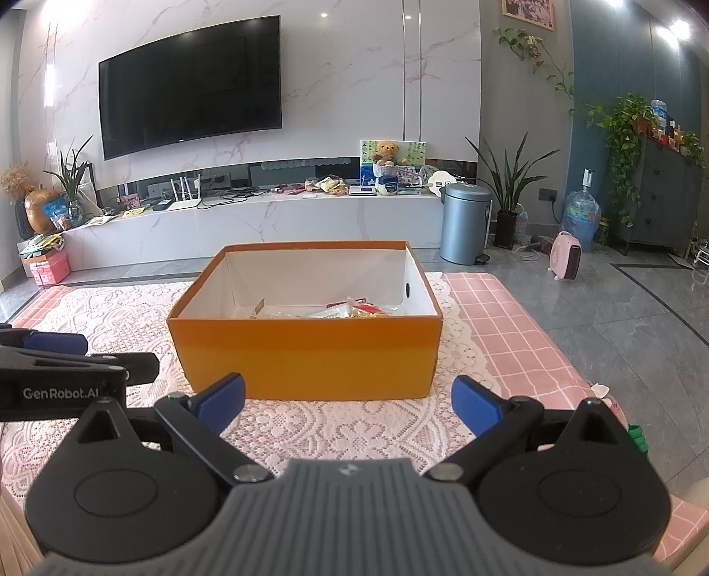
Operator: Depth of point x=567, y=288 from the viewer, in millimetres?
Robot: 1455
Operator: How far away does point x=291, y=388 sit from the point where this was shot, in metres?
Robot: 0.364
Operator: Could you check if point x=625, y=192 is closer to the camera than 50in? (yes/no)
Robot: no
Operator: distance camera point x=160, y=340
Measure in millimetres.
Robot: 469
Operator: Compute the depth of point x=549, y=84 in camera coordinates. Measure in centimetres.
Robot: 158.0
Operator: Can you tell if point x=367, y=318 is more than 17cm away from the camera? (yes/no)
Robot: yes
